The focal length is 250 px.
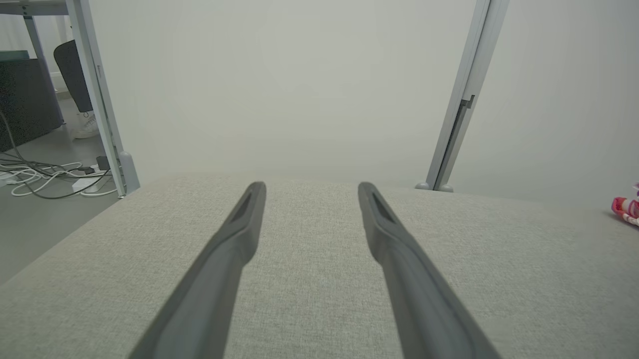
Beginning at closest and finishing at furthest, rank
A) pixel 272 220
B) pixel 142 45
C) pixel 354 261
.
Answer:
pixel 354 261
pixel 272 220
pixel 142 45

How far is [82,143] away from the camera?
59.73 inches

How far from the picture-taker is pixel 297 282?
0.237 metres

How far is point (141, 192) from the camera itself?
15.98 inches

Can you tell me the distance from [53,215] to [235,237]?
4.351 feet

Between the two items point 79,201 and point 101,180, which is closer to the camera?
point 79,201

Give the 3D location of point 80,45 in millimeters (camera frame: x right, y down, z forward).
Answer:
(-724, -392, 709)

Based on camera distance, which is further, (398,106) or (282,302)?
(398,106)

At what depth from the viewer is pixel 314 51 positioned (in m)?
0.610

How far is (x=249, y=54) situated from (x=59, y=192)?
112.4cm

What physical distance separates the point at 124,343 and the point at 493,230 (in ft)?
1.368

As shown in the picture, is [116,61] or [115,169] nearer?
[116,61]

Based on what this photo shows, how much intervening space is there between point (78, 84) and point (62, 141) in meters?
0.415

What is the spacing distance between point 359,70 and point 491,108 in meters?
0.360

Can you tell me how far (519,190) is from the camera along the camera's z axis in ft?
2.352

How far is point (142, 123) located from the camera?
29.73 inches

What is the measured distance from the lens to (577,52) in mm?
545

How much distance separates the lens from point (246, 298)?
0.726ft

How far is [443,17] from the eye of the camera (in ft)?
1.800

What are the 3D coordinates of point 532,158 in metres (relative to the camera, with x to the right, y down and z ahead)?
(0.603, -0.042, 0.671)

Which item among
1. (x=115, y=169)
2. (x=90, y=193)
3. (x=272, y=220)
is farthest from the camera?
(x=90, y=193)

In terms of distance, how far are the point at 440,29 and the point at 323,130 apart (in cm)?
37.1

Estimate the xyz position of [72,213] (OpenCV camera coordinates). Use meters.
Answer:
(-0.980, 0.159, 0.942)
